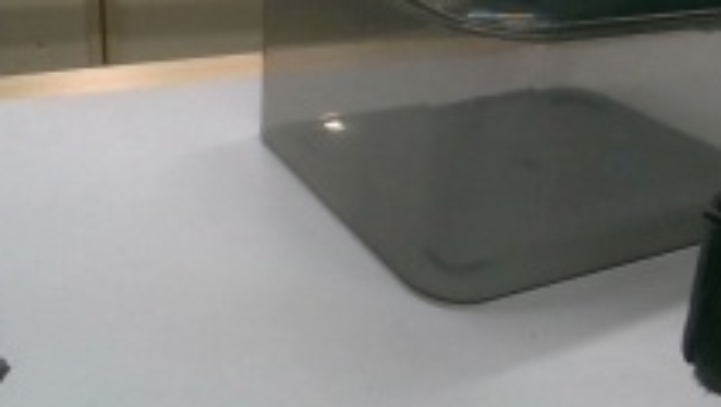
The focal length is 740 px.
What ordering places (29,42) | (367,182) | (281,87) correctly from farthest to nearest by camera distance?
1. (29,42)
2. (281,87)
3. (367,182)

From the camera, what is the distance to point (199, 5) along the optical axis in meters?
1.565

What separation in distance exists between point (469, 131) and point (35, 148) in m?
0.211

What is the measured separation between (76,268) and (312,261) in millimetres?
87

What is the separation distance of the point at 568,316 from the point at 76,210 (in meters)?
0.192

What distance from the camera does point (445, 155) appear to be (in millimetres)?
243

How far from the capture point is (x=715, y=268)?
0.299 feet

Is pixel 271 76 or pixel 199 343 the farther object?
pixel 271 76

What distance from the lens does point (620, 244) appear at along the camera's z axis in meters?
0.292

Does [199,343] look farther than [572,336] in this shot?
No

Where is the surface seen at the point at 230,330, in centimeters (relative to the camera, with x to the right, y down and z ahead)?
(-4.3, 4.1, 24.1)

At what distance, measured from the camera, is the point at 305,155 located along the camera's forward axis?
0.326 metres

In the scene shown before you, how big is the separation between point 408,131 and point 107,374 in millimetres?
125

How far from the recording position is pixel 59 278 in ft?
0.830

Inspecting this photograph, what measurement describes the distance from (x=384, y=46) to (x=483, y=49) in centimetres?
4.6

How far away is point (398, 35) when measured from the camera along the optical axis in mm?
248

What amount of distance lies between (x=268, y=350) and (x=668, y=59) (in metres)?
0.159

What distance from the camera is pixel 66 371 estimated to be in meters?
0.215

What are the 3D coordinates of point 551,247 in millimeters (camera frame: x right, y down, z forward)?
(66, 15, 272)

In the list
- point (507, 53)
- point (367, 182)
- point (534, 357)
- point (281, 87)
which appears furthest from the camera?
point (281, 87)

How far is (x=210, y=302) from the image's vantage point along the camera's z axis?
25.2 cm

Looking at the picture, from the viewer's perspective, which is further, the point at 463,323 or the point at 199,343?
the point at 463,323

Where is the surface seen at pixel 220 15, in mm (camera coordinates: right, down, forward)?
(-311, -415, 1602)
